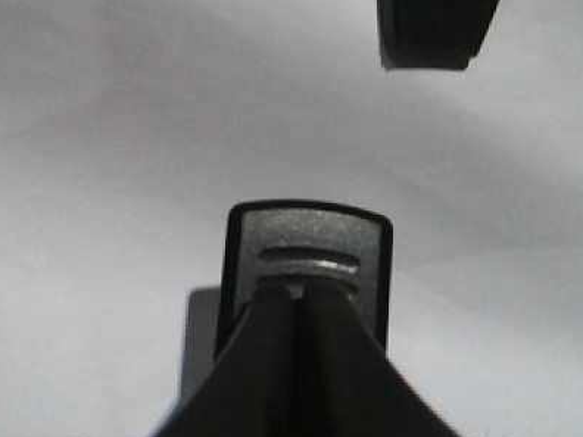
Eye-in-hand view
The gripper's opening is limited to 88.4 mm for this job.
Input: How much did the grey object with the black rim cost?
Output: The photo can't show what it cost, so I can't tell.
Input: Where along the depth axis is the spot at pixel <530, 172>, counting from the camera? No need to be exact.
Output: Approx. 23 cm
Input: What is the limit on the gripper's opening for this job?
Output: The gripper's opening is limited to 88.4 mm.
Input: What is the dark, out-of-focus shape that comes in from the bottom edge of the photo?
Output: It appears to be part of the gripper that the camera is mounted on.
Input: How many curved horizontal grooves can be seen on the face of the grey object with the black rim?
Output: Two grooves
